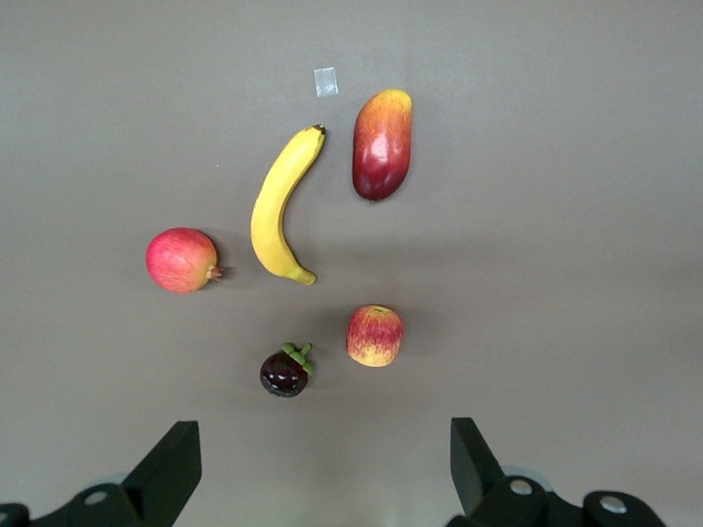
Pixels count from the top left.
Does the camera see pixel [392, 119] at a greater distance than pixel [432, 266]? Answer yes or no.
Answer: no
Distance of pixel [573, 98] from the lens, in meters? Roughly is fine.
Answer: 0.48 m
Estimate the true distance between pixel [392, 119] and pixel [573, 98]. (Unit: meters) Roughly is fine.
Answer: 0.21 m
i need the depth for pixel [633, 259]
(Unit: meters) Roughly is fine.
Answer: 0.52 m
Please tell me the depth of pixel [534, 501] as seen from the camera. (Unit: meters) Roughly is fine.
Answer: 0.10 m
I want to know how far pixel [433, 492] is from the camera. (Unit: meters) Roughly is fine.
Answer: 0.62 m
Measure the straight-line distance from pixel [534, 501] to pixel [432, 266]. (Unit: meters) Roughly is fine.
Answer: 0.44 m
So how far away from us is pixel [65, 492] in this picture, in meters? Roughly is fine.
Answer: 0.65 m
